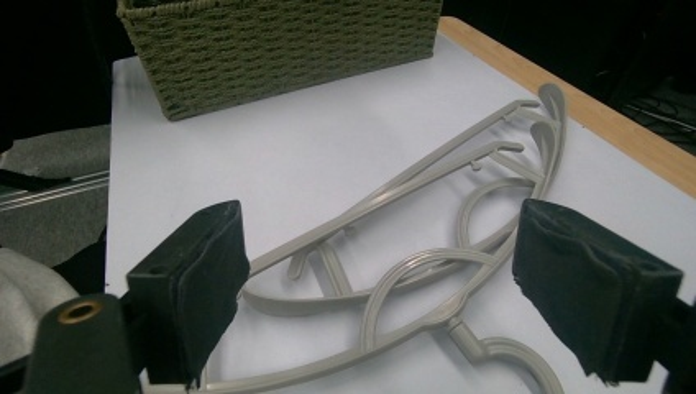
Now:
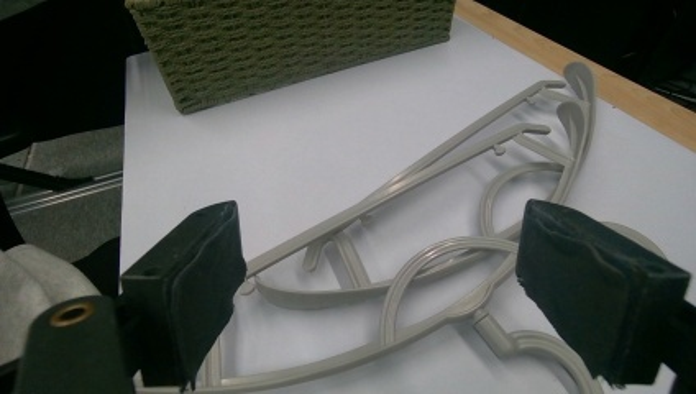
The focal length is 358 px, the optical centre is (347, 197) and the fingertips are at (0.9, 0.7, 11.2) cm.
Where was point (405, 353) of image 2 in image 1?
[383, 359]
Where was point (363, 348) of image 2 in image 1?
[344, 354]
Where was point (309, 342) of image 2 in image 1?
[292, 348]
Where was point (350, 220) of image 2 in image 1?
[335, 230]
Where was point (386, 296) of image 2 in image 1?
[367, 304]
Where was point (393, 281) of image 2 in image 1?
[374, 289]
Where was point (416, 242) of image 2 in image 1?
[396, 252]
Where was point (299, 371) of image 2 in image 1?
[283, 376]
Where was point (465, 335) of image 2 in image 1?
[440, 342]
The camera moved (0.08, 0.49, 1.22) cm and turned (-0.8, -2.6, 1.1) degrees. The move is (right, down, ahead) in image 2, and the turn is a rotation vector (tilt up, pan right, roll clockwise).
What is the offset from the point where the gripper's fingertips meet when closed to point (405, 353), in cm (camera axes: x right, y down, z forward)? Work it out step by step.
Same point in image 1: (383, 359)
Lens distortion: small
Without the rotation = (383, 359) rotated by (0.8, 2.6, -1.1) degrees = (402, 353)
Disparity in x = 402 - 405 = -3 px, too small to triangulate
Depth by eye ~ 22.0 cm
Right of the camera = (x - centre x) * depth / focal length = (405 - 347) * 22.0 / 358 = 3.6 cm
Down from the camera = (y - centre y) * depth / focal length = (353 - 197) * 22.0 / 358 = 9.6 cm
From the fingertips = (right, down, depth) - fingertips = (3.6, 9.6, 22.0) - (0.9, 0.7, 11.2) = (2.7, 8.9, 10.8) cm
Between the fingers? no
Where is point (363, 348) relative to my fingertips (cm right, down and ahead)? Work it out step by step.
Same point in image 1: (344, 354)
Lens distortion: small
Without the rotation = (344, 354) rotated by (0.8, 2.6, -1.1) degrees = (363, 348)
Disparity in x = 363 - 363 = 0 px, too small to triangulate
Depth by eye ~ 21.0 cm
Right of the camera ~ 1.0 cm
Down from the camera ~ 9.0 cm
From the fingertips = (right, down, depth) - fingertips = (1.0, 9.0, 21.0) - (0.9, 0.7, 11.2) = (0.1, 8.3, 9.8) cm
Between the fingers? no
